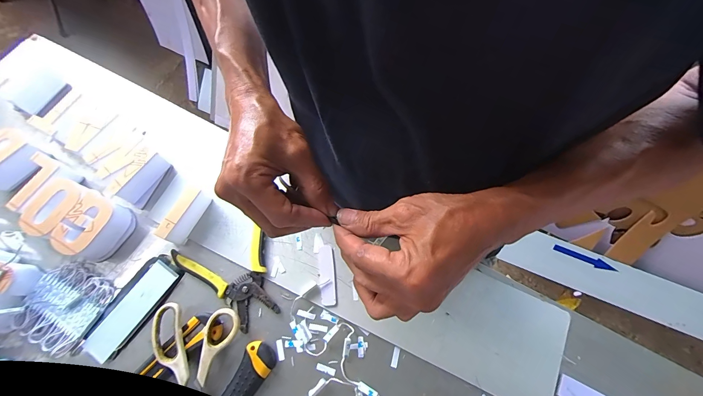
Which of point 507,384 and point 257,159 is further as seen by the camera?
point 507,384

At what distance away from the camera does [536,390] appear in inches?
15.52

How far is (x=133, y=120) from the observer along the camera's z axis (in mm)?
511

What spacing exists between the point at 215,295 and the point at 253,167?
11.37 inches

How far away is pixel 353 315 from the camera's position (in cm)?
42.7

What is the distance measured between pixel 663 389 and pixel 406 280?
458mm

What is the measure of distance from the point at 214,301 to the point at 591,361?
0.513 m

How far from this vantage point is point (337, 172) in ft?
1.033

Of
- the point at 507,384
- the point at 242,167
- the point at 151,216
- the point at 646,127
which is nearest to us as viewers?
the point at 242,167

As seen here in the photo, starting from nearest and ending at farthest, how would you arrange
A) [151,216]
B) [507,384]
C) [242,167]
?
[242,167] < [507,384] < [151,216]

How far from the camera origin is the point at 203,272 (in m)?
0.438

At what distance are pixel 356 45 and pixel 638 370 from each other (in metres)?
0.537

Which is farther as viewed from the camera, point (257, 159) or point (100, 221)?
point (100, 221)

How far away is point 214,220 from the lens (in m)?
0.472

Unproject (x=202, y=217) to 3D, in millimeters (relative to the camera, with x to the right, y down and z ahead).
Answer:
(-226, 30, 473)

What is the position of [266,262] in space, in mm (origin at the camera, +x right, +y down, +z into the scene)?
(-121, 93, 448)

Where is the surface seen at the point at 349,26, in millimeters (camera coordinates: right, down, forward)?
(-1, -120, 219)

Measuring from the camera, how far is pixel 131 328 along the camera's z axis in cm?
41.7

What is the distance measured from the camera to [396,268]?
0.214 metres

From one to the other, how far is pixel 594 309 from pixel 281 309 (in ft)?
4.055

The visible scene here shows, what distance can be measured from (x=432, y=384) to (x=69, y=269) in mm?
521

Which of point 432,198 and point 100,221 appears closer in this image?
point 432,198

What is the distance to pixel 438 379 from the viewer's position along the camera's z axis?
40.4 cm
